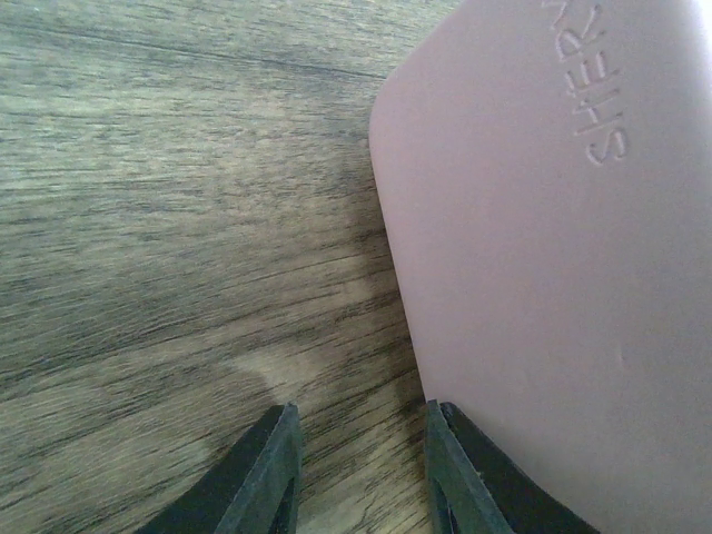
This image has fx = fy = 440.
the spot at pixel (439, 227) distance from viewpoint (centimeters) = 9.4
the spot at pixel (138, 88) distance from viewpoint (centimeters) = 9.5
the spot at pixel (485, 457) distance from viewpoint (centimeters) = 6.6
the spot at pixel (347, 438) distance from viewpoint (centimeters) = 10.8
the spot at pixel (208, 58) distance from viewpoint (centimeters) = 10.5
